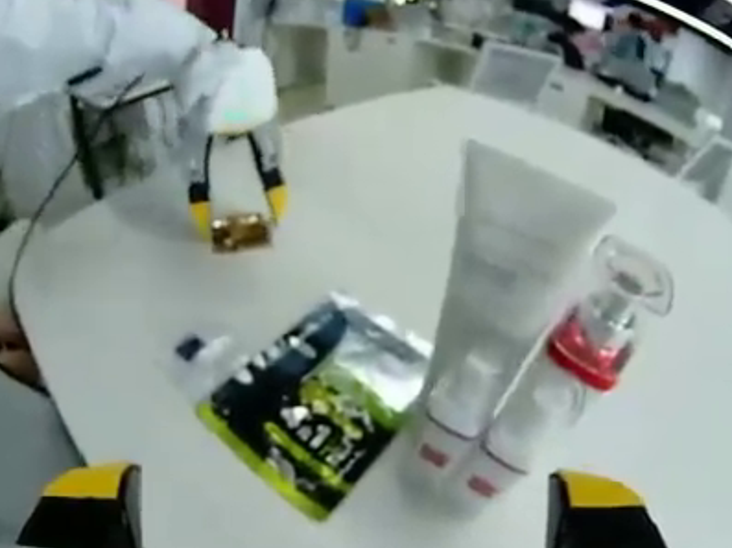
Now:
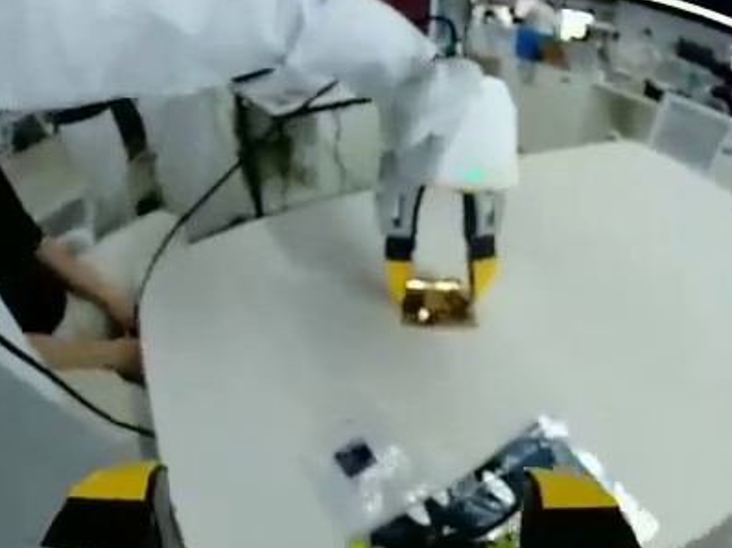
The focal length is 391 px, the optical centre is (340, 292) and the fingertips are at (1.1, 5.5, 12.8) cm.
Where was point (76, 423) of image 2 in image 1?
out of view
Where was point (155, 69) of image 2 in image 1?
[12, 79]
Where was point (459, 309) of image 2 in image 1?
[262, 235]
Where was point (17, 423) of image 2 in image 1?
out of view
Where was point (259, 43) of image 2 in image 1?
[84, 49]
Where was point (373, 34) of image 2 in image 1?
[165, 31]
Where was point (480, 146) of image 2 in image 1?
[242, 99]
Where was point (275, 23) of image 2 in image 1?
[95, 32]
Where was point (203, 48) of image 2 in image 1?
[45, 59]
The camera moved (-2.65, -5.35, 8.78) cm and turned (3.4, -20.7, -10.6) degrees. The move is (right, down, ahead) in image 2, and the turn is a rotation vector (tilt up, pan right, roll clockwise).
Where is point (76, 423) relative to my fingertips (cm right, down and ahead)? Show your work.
Match in image 1: out of view, so can't triangulate
Estimated depth ≈ 20.2 cm
Right of the camera ≈ -17.3 cm
Down from the camera ≈ 8.6 cm
From the fingertips = (right, down, depth) − fingertips = (-17.3, 8.6, 20.2) − (1.1, 5.5, 12.8) = (-18.4, 3.1, 7.4) cm
Between the fingers? no
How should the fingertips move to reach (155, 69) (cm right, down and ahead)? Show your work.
Match in image 1: (12, 79)
Lens distortion: too large to triangulate
Estimated depth ≈ 18.7 cm
Right of the camera ≈ -11.1 cm
Down from the camera ≈ -13.4 cm
From the fingertips = (right, down, depth) − fingertips = (-11.1, -13.4, 18.7) − (1.1, 5.5, 12.8) = (-12.2, -18.9, 5.9) cm
Between the fingers? no
